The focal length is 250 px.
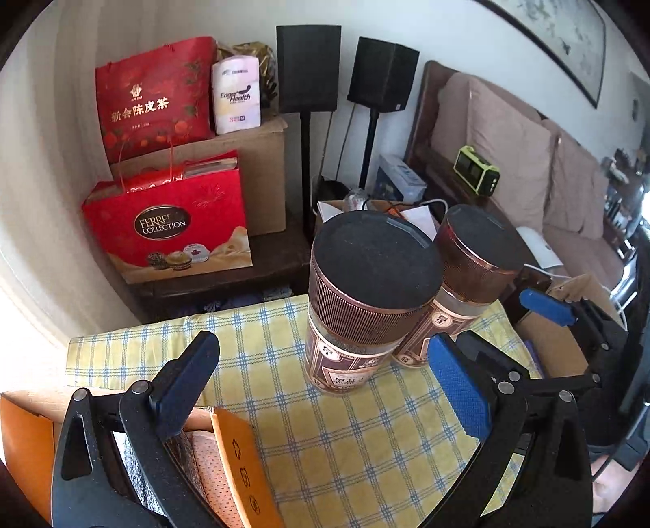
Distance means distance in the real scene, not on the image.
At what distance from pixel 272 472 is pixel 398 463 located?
0.369 ft

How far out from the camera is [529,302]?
16.2cm

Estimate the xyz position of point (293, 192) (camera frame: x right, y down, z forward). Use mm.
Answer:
(-98, -233, 813)

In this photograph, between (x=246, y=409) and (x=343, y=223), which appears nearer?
(x=343, y=223)

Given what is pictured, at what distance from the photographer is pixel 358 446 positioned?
0.18 metres

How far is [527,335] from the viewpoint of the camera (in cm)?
28.4

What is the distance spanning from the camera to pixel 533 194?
2.285 feet

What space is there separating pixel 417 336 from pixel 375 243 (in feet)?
0.37

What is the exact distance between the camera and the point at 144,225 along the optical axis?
37.5 cm

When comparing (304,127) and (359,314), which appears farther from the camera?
(304,127)

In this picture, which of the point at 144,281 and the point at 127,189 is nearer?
the point at 127,189

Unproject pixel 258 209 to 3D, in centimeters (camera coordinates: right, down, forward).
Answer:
(-14.6, -12.0, 55.5)

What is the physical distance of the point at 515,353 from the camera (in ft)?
0.80

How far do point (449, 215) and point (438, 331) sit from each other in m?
0.09

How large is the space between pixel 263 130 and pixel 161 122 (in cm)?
20.5

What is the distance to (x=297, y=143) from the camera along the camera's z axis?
0.71 meters

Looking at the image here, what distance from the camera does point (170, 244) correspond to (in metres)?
0.43

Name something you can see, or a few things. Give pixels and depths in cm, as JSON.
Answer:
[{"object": "orange cardboard box", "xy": [240, 455], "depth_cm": 11.1}, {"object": "red tea bag", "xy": [154, 94], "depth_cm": 28.7}, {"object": "red Ferrero Collection gift bag", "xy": [171, 228], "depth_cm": 40.2}]
